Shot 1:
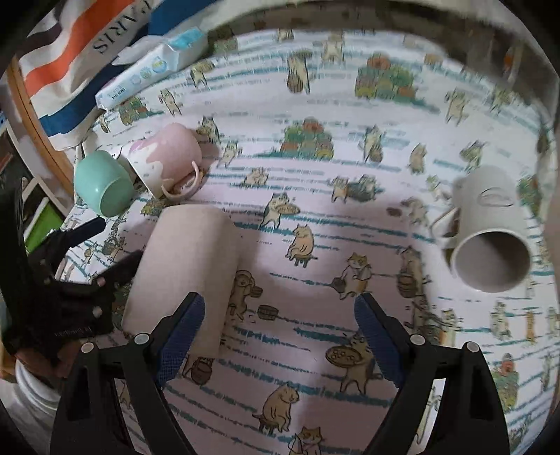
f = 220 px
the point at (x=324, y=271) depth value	18.0 cm
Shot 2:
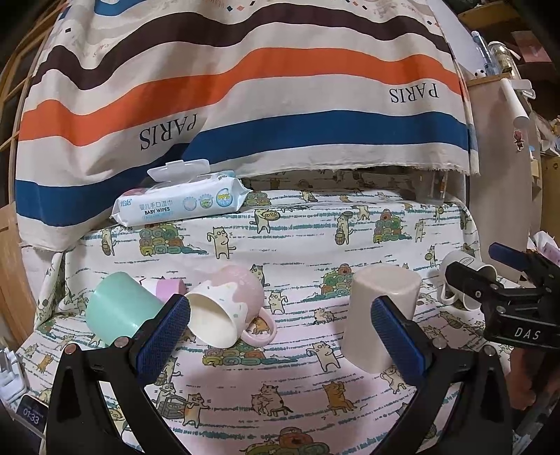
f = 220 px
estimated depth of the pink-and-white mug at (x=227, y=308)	21.8 cm
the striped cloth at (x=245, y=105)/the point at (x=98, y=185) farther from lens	the striped cloth at (x=245, y=105)
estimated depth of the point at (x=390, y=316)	8.7 cm
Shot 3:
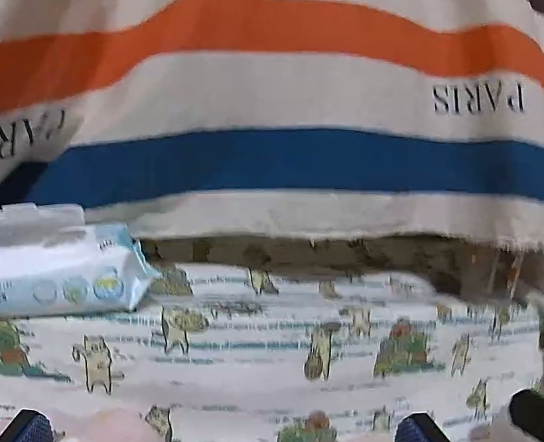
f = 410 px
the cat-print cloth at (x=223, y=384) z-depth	32.8 cm
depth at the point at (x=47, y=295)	26.9 cm
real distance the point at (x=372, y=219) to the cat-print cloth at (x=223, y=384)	22.4 cm
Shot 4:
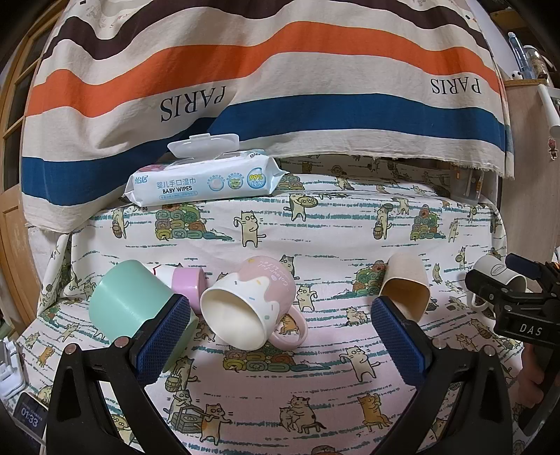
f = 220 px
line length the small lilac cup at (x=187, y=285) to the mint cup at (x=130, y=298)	9.6 cm
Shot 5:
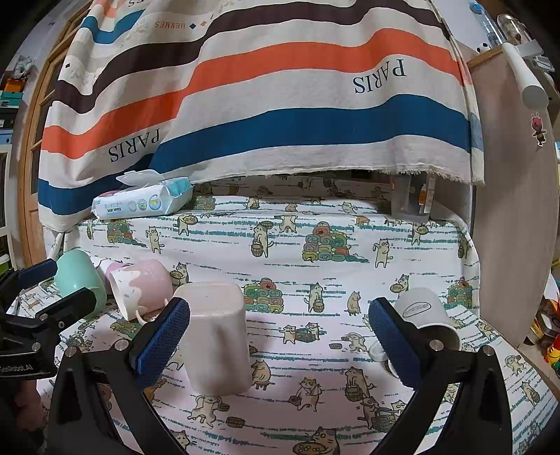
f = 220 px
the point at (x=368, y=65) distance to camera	26.7 cm
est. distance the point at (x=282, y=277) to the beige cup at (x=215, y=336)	19.8 cm
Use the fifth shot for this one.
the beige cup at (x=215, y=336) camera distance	15.5 cm
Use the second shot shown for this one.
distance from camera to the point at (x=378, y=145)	37.1 cm
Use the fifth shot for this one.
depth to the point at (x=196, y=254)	34.2 cm
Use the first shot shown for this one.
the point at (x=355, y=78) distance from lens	18.3 cm
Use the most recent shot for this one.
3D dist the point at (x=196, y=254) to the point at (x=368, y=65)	45.4 cm
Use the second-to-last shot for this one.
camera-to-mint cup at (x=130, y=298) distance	14.9 cm
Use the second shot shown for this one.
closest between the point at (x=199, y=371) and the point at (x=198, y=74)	the point at (x=199, y=371)
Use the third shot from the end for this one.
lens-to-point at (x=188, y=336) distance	31.7 cm
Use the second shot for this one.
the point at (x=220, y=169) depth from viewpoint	37.3 cm
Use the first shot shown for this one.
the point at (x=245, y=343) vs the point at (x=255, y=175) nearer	the point at (x=245, y=343)
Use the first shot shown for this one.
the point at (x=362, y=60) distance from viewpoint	16.1 cm
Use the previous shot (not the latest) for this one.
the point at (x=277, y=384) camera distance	17.1 cm
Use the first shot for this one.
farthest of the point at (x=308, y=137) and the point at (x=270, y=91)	the point at (x=308, y=137)
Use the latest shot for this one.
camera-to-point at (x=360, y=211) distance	38.9 cm
